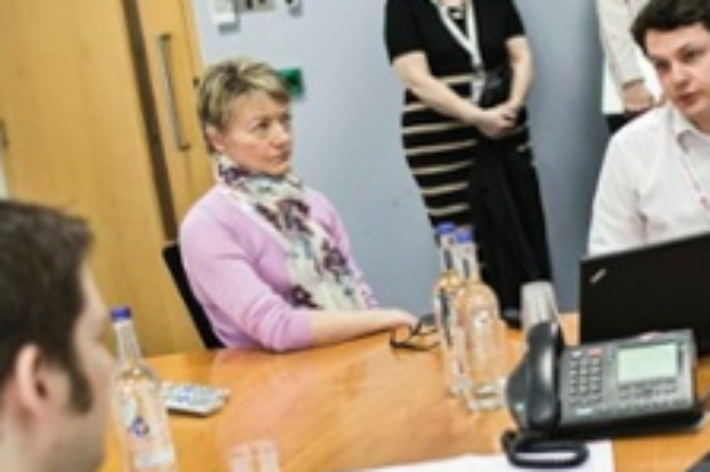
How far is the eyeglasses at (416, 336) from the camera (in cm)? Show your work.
Opposite edges: (391, 347), (437, 328)
Actual size across the line of sight ≈ 10.3 cm
Apparent size = √((437 - 391)² + (347 - 328)²) = 50 px
Focal length ≈ 1250 px
Distance from the camera = focal length × actual size / apparent size = 1250 × 10.3 / 50 = 257.5 cm
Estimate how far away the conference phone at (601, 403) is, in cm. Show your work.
Opposite edges: (507, 402), (701, 402)
Actual size across the line of sight ≈ 29.3 cm
Apparent size = 701 - 507 = 194 px
Distance from the camera = focal length × actual size / apparent size = 1250 × 29.3 / 194 = 188.8 cm
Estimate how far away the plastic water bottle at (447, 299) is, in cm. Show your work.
Opposite edges: (449, 224), (449, 390)
Actual size across the line of sight ≈ 29.5 cm
Apparent size = 390 - 224 = 166 px
Distance from the camera = focal length × actual size / apparent size = 1250 × 29.5 / 166 = 222.1 cm
